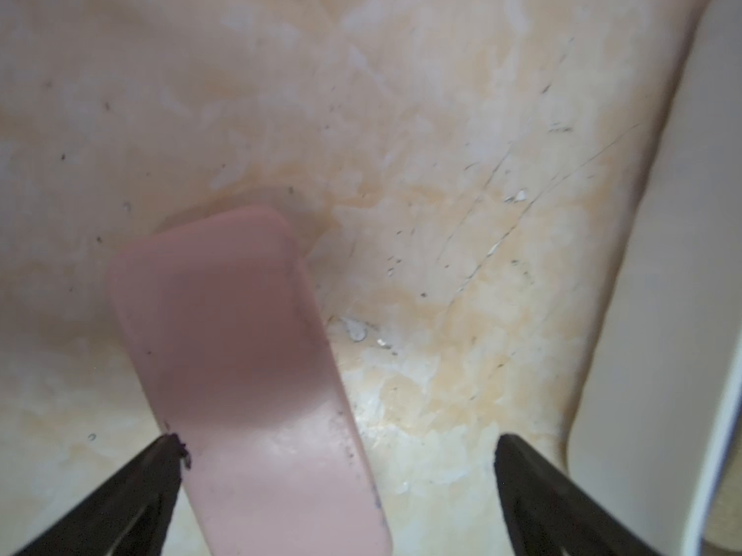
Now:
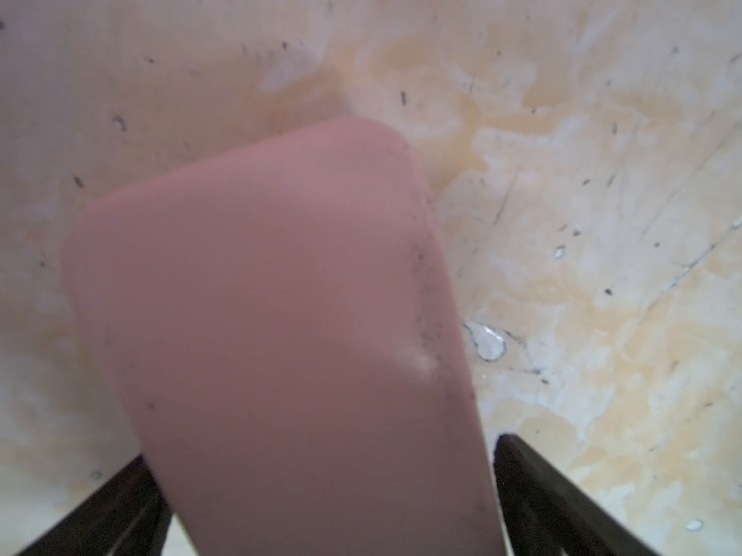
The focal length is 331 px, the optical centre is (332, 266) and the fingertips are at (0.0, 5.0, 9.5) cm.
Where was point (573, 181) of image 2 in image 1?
[391, 232]
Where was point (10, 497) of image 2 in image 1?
[24, 457]
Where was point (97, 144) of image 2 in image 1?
[113, 218]
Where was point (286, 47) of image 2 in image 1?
[224, 166]
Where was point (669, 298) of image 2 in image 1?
[460, 298]
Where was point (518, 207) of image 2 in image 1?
[362, 247]
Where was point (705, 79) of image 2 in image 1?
[453, 178]
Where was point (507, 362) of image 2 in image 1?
[368, 341]
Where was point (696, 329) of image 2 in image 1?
[481, 316]
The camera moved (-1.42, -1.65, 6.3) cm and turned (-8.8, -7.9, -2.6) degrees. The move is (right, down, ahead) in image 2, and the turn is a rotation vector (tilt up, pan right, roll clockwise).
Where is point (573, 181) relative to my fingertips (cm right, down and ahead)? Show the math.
Match in image 1: (391, 232)
Lens distortion: small
Corrected for the turn = (391, 232) rotated by (8.8, 7.9, 2.6) degrees = (445, 181)
Parallax in x = 445 - 573 = -128 px
Pixels from centre = 445 - 332 = 113 px
Depth = (focal length * move right - pixels from centre * move ahead) / parallax = (331 * (-1.42) - 113 * 6.3) / (-128) = (-470.02 - 711.9) / (-128) = -1181.92 / (-128) = 9.2 cm
Right of the camera: about 6.7 cm
Down from the camera: about -2.2 cm
Offset = (right, down, depth) - fingertips = (6.7, -2.2, 9.2) - (0.0, 5.0, 9.5) = (6.7, -7.2, -0.3) cm
Between the fingers? no
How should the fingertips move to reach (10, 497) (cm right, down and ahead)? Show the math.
Match in image 1: (24, 457)
Lens distortion: small
Corrected for the turn = (24, 457) rotated by (8.8, 7.9, 2.6) degrees = (110, 368)
Parallax in y = 368 - 497 = -129 px
Pixels from centre = 368 - 266 = 102 px
Depth = (focal length * move down - pixels from centre * move ahead) / parallax = (331 * (-1.65) - 102 * 6.3) / (-129) = (-546.15 - 642.6) / (-129) = -1188.75 / (-129) = 9.2 cm
Right of the camera: about -9.0 cm
Down from the camera: about 6.1 cm
Offset = (right, down, depth) - fingertips = (-9.0, 6.1, 9.2) - (0.0, 5.0, 9.5) = (-9.0, 1.1, -0.3) cm
Between the fingers? no
